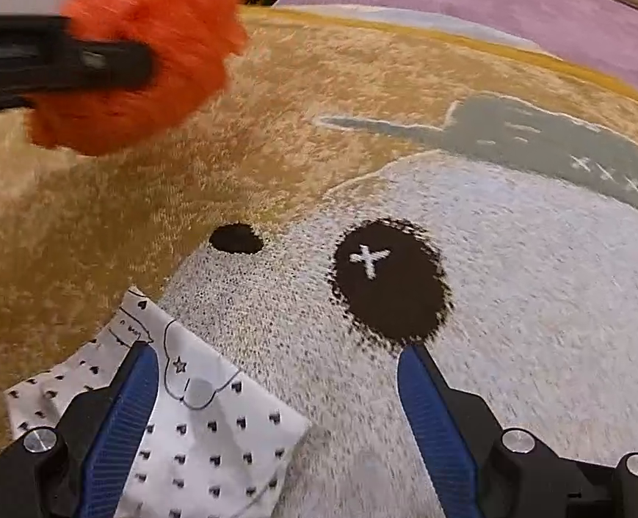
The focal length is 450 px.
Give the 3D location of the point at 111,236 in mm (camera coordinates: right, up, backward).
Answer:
(-88, 9, -179)

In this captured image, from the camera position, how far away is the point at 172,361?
0.452 feet

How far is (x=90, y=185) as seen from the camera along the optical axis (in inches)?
7.77

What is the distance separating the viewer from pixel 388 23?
0.958 feet

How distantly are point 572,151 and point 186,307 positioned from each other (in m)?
0.20

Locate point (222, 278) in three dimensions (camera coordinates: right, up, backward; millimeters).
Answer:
(-36, -7, -167)

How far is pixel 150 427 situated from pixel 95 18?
154 millimetres

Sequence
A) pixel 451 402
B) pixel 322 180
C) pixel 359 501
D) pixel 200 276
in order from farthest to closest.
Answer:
1. pixel 322 180
2. pixel 200 276
3. pixel 359 501
4. pixel 451 402

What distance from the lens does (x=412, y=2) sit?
31.80 inches

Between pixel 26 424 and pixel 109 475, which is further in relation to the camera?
pixel 26 424

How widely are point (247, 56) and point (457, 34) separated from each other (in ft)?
0.49

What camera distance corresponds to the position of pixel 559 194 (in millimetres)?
191

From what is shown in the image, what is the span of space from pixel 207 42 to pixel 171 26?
17mm

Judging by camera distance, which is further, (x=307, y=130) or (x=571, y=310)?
(x=307, y=130)

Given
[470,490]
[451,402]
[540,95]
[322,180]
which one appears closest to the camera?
[470,490]

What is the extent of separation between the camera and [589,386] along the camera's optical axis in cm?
13.6

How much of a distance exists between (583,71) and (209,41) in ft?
0.81

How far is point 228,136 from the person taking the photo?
0.22 m

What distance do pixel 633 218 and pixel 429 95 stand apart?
128mm

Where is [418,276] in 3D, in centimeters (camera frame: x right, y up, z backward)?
(3.7, -0.7, -16.6)

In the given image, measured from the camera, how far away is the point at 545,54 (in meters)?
0.27

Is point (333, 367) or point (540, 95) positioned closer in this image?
point (333, 367)

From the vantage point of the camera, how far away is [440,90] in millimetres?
237
